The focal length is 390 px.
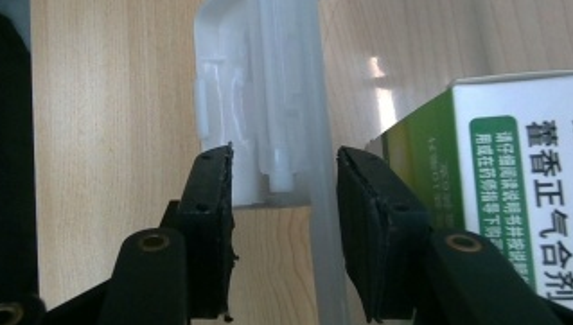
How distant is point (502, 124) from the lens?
0.272ft

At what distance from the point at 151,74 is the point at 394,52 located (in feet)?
0.372

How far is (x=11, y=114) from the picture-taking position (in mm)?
250

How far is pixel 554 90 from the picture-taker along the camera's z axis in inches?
3.23

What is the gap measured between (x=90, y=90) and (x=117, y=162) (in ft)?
0.127

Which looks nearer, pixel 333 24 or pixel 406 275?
pixel 406 275

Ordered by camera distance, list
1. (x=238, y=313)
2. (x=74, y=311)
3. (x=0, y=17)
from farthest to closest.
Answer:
(x=0, y=17) > (x=238, y=313) > (x=74, y=311)

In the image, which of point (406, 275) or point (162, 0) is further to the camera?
point (162, 0)

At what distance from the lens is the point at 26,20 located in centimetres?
29.1

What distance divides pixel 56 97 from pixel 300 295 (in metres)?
0.150

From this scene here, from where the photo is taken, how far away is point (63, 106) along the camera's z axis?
18.3 centimetres

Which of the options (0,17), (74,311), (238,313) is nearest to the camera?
(74,311)

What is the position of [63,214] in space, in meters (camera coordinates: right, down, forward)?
(-0.107, 0.025, 0.178)

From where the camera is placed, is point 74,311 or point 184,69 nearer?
point 74,311

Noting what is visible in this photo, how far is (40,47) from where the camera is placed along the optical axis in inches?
7.32

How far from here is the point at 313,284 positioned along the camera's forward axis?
0.171 m

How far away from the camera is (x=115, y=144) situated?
0.592 feet

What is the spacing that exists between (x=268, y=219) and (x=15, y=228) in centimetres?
18.4

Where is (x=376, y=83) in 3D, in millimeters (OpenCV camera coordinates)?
(40, -35, 178)

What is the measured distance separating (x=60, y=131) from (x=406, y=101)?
16.4cm

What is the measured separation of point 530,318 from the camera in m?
0.056

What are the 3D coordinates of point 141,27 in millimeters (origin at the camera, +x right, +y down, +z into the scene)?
(-72, -66, 185)

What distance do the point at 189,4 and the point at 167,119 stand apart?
5.8 centimetres
